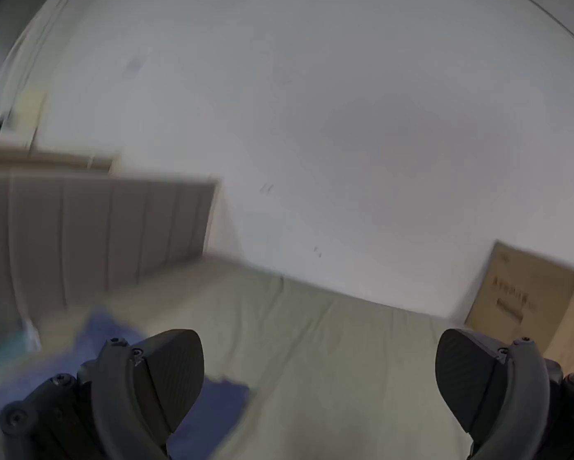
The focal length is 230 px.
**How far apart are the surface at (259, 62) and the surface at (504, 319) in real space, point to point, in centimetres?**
176.0 cm or so.

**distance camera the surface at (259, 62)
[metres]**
Looks like 1.058 m.

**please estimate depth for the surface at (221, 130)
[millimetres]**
1144 mm or so.

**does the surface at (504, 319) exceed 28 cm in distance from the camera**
yes

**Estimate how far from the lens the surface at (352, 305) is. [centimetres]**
Around 100.1 cm.

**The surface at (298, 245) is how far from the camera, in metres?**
Maybe 1.129 m.

